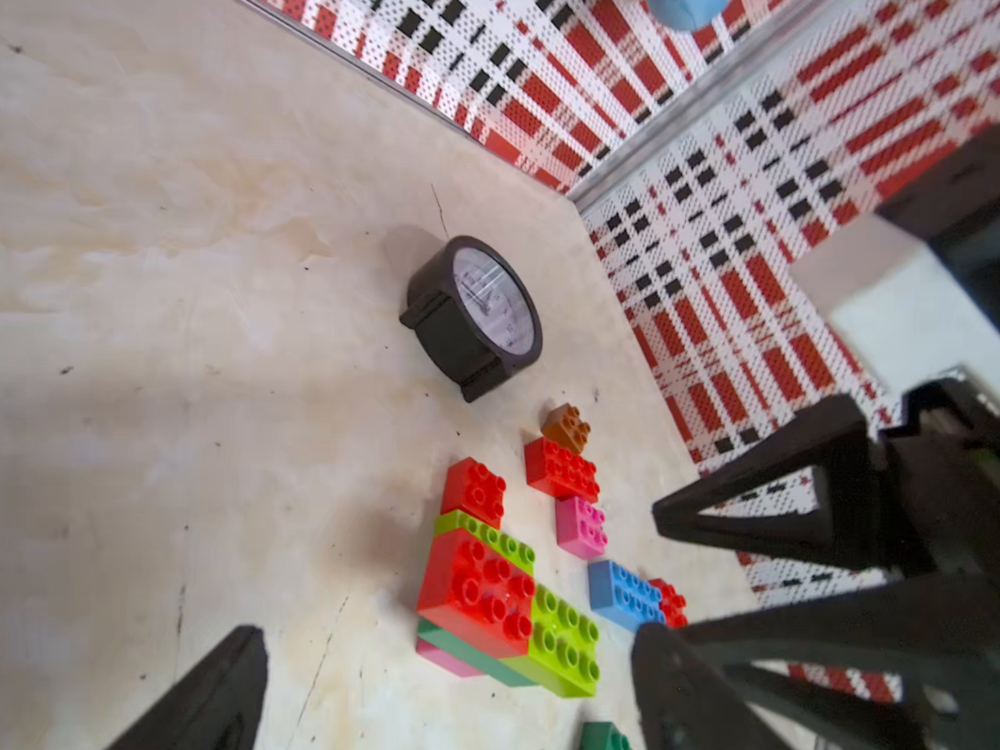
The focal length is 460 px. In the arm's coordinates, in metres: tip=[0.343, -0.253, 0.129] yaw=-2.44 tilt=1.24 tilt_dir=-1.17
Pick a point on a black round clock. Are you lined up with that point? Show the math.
Black round clock: at (464, 329)
Where the gripper would land if it went straight down: (230, 700)
Error right in the image ≈ 0.081 m
Error up in the image ≈ 0.196 m
Image right, in the arm's axes = (cos(yaw), sin(yaw)) = (cos(-2.44), sin(-2.44)) = (-0.764, -0.645)
Image up, in the arm's axes = (-sin(yaw), cos(yaw)) = (0.645, -0.764)
Move = error right × image right + error up × image up = 0.081 × (-0.764, -0.645) + 0.196 × (0.645, -0.764) = (0.065, -0.202) m
Goal = tip + move = (0.343, -0.253) + (0.065, -0.202) = (0.408, -0.455) m
Distance to move = √(0.065² + (-0.202)²) = 0.212 m
Lined up (within 0.02 m)? 0.212 ≥ 0.02, so no
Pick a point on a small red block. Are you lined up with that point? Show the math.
Small red block: at (473, 487)
Where the gripper would land if it went straight down: (230, 700)
Error right in the image ≈ 0.104 m
Error up in the image ≈ 0.105 m
Image right, in the arm's axes = (cos(yaw), sin(yaw)) = (cos(-2.44), sin(-2.44)) = (-0.764, -0.645)
Image up, in the arm's axes = (-sin(yaw), cos(yaw)) = (0.645, -0.764)
Move = error right × image right + error up × image up = 0.104 × (-0.764, -0.645) + 0.105 × (0.645, -0.764) = (-0.012, -0.147) m
Goal = tip + move = (0.343, -0.253) + (-0.012, -0.147) = (0.331, -0.400) m
Distance to move = √((-0.012)² + (-0.147)²) = 0.147 m
Lined up (within 0.02 m)? 0.147 ≥ 0.02, so no
